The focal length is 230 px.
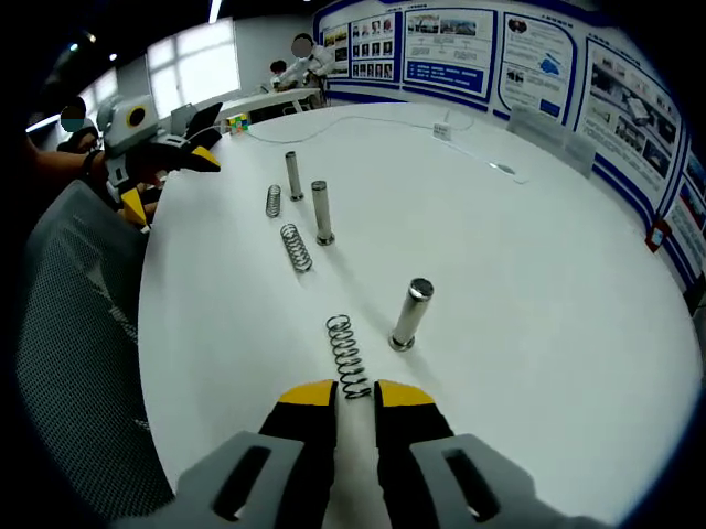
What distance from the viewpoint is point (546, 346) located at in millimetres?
132

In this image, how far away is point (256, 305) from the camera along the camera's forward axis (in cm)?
16.1

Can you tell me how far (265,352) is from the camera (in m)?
0.138

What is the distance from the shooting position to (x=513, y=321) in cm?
15.0

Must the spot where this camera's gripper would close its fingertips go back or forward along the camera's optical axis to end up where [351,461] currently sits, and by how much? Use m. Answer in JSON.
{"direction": "back", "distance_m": 0.030}

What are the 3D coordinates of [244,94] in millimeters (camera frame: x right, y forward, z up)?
(-1997, 2846, 3174)

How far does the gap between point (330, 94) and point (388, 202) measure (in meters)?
4.508

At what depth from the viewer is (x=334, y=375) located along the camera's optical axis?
0.130 meters

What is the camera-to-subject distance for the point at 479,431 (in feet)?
0.332

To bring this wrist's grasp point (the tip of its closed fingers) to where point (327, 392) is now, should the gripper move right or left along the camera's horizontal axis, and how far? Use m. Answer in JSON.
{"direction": "left", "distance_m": 0.017}

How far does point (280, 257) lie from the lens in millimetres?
193

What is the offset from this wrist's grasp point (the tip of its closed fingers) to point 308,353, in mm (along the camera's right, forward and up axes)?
(-35, 13, 11)

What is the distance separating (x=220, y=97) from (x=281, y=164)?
4.321m

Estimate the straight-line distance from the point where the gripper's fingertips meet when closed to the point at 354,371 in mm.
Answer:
8

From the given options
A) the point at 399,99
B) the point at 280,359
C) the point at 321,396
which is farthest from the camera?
the point at 399,99

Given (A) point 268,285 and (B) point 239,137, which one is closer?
(A) point 268,285

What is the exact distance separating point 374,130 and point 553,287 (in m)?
0.468

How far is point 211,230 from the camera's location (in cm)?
22.3

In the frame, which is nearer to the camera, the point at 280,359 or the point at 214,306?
the point at 280,359

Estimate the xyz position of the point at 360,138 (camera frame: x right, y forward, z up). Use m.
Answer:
(0.006, 0.411, 0.270)

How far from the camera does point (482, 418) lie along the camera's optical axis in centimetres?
10.6

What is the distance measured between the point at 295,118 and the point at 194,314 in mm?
680

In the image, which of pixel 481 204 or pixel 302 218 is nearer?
pixel 302 218

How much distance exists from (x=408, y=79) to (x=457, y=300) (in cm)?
296.3

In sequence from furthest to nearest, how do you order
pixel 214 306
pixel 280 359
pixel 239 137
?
pixel 239 137, pixel 214 306, pixel 280 359

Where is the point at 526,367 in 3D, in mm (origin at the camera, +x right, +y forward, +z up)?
(121, 124, -68)

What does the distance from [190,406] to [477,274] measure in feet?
0.794
